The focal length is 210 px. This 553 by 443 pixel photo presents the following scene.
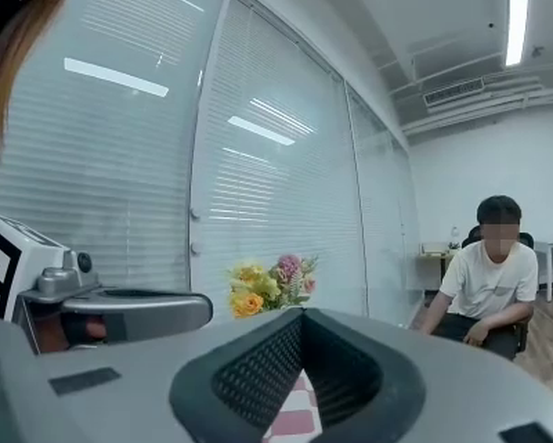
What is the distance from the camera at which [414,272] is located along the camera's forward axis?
2402 mm

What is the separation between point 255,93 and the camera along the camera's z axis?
2.598 ft

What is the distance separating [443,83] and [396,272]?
9.726 ft

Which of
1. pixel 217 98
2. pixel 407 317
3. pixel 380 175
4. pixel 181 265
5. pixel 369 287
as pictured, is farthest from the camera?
pixel 407 317

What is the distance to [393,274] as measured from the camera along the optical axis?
1731mm

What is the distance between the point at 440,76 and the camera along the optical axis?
6.818 feet

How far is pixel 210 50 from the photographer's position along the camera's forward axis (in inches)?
24.72

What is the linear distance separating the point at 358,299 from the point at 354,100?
1.597m

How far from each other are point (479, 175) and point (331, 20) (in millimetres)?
2917

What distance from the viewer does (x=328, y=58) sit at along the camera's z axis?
1.229 m

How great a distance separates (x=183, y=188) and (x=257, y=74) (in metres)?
0.628

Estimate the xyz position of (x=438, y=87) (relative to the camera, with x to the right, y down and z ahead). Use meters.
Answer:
(2.329, -1.947, 2.143)

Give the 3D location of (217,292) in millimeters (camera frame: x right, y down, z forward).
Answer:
(-179, 214, 620)

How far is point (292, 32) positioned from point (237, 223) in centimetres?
121.6

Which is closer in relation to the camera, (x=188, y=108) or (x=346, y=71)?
(x=188, y=108)

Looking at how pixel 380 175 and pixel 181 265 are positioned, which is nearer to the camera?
pixel 181 265

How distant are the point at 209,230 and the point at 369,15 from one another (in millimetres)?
2658

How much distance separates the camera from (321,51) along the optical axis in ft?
3.830

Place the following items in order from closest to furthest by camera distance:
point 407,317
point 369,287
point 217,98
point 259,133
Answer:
point 217,98 → point 259,133 → point 369,287 → point 407,317

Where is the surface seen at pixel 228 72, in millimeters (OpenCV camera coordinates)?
(-200, -568, 698)

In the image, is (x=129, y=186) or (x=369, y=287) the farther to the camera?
(x=369, y=287)

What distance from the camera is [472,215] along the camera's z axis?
2.293 meters

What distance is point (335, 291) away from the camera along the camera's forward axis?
41.19 inches
